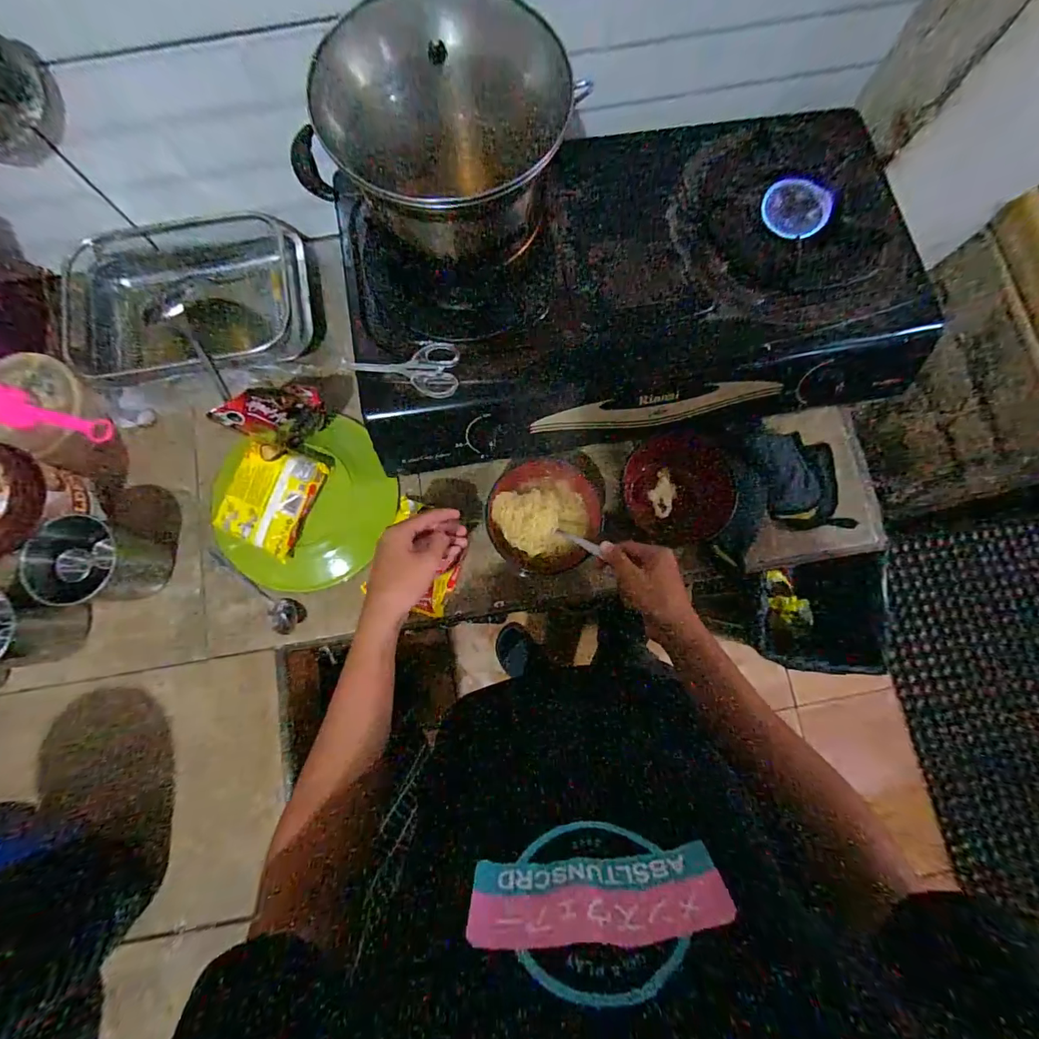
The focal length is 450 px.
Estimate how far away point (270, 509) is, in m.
0.538
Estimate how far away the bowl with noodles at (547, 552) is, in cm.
57.9
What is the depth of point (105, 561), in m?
0.510
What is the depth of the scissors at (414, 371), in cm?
51.2
